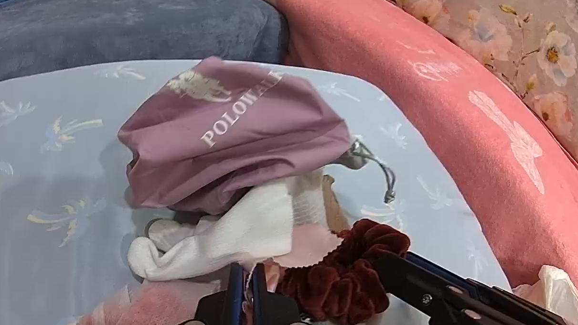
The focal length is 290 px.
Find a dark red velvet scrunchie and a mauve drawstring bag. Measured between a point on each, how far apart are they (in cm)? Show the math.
Dark red velvet scrunchie: at (340, 288), depth ≈ 13.3 cm
Mauve drawstring bag: at (224, 129), depth ≈ 12.4 cm
Difference in the image plane ≈ 9.2 cm
Depth difference = 13.3 - 12.4 = 0.9 cm
Straight-line distance = √(difference in the image plane² + depth difference²) = √(9.2² + 0.9²) = 9.2 cm
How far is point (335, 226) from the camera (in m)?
0.195
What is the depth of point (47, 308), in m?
0.131
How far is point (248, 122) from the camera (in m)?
0.127
